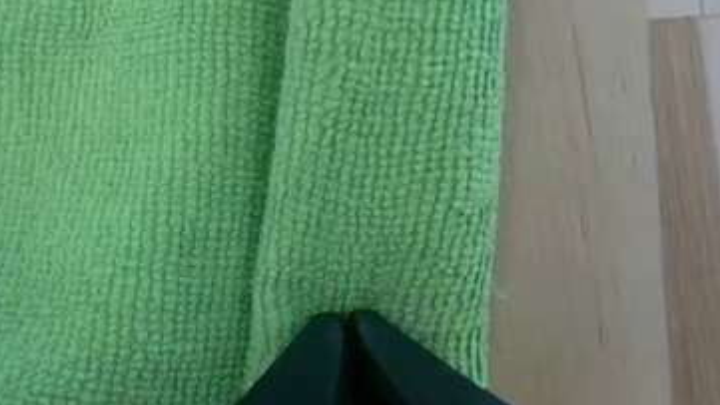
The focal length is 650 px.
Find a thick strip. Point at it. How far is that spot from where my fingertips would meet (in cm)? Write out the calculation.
Where the fingertips would meet: pixel (341, 343), depth: about 11.0 cm
Thick strip: pixel (391, 144), depth: about 10.5 cm
Forward = object depth - fingertip depth = 10.5 - 11.0 = -0.5 cm
Right of the fingertips: about 0.8 cm
Down from the fingertips: about -3.3 cm
Distance = sqrt(forward^2 + right^2 + down^2) = sqrt((-0.5)^2 + 0.8^2 + (-3.3)^2) = 3.4 cm
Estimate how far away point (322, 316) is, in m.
0.10
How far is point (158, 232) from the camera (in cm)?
11.4
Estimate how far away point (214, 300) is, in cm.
11.3
